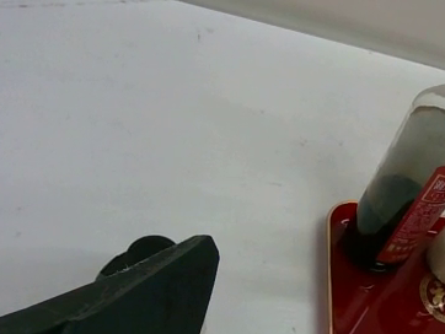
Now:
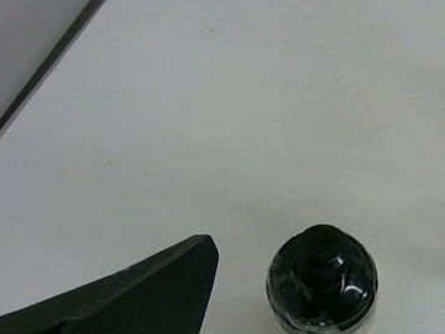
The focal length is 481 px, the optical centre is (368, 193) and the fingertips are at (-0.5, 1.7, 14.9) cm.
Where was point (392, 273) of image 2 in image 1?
[216, 296]
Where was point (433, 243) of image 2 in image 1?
[253, 266]
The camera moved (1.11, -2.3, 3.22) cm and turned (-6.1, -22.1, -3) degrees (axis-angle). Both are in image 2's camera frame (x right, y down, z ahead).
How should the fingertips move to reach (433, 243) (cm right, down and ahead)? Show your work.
Match in image 1: (253, 266)
Lens distortion: small
Corrected for the turn = (253, 266) rotated by (6.1, 22.1, 3) degrees = (439, 212)
Parallax in y = 212 - 243 = -31 px
Pixels from centre = 212 - 193 = 19 px
Depth = (focal length · move down - pixels from centre · move ahead) / parallax = (481 · (-2.3) - 19 · 3.22) / (-31) = (-1106.3 - 61.18) / (-31) = -1167.48 / (-31) = 37.7 cm
Right of the camera = (x - centre x) · depth / focal length = (433 - 368) · 37.7 / 481 = 5.1 cm
Down from the camera = (y - centre y) · depth / focal length = (243 - 193) · 37.7 / 481 = 3.9 cm
Offset = (right, down, depth) - fingertips = (5.1, 3.9, 37.7) - (-0.5, 1.7, 14.9) = (5.6, 2.2, 22.8) cm
Between the fingers? no
